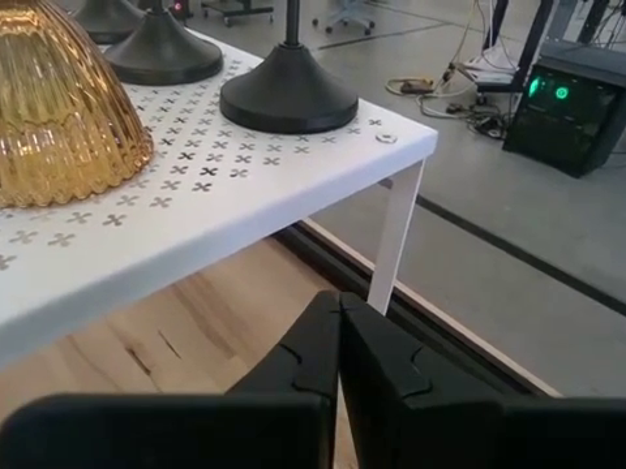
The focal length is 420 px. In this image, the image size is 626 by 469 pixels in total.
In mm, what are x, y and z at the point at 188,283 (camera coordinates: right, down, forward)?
(-96, 38, 322)

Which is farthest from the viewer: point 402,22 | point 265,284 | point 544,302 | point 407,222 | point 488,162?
point 402,22

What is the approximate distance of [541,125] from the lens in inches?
92.61

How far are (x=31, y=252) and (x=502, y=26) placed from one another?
3913 mm

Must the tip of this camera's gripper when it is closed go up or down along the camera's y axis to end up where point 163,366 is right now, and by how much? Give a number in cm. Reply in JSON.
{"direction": "down", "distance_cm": 6.4}

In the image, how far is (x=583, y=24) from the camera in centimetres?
267.8

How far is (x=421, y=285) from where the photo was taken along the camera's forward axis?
1.539m

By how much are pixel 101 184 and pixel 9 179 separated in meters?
0.026

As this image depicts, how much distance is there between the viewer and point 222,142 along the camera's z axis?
0.178 metres

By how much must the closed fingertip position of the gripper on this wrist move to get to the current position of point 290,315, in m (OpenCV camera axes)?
(-0.023, 0.039, 0.196)

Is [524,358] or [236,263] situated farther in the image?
[524,358]

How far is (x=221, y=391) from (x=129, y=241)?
160 mm

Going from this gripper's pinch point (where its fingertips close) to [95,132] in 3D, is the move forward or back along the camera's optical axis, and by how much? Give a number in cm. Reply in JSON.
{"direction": "forward", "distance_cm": 2.9}

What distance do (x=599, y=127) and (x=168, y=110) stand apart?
2.515 meters

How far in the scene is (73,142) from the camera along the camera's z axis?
134 mm

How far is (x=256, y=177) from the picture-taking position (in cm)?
15.8

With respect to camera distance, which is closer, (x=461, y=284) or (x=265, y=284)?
(x=265, y=284)

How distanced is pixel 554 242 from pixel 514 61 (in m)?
1.778

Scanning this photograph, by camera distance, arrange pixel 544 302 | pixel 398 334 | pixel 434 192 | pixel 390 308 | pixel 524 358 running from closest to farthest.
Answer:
pixel 398 334 → pixel 390 308 → pixel 524 358 → pixel 544 302 → pixel 434 192

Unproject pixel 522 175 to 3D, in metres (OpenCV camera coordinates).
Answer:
(1.100, -0.312, 2.273)

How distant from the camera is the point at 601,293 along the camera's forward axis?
1.587 meters

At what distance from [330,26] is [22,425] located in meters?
4.911

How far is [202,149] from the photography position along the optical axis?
0.173 meters

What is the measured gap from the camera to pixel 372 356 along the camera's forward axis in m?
0.071

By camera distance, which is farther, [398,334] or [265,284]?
[265,284]

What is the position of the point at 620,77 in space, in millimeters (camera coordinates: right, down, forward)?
(1476, -756, 2089)

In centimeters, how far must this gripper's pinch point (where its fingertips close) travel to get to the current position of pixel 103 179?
9.3
